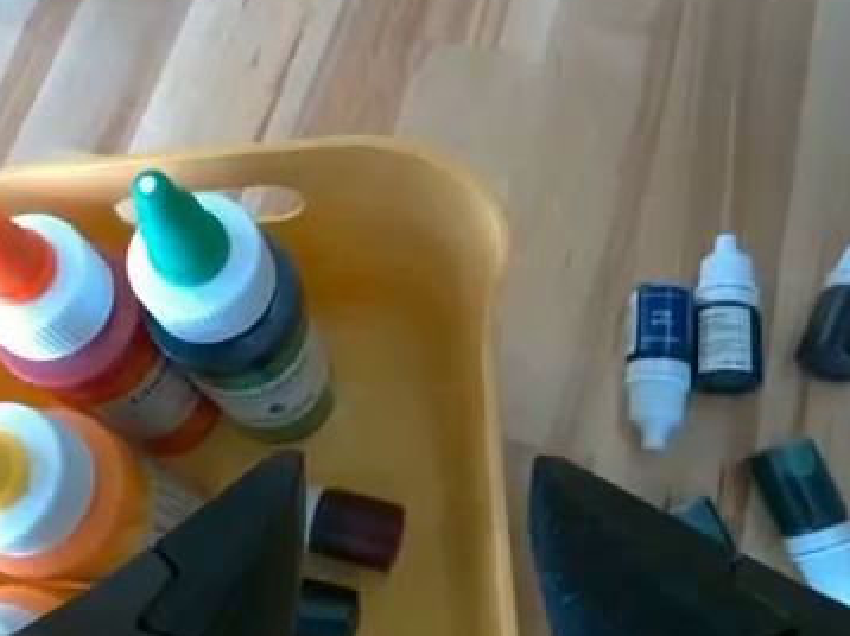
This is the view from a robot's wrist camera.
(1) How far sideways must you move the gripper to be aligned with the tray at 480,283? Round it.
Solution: Best guess: 2 cm to the right.
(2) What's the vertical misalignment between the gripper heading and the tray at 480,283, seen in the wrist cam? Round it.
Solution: 1 cm up relative to the gripper axis.
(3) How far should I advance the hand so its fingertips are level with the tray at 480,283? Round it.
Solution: Still 8 cm.
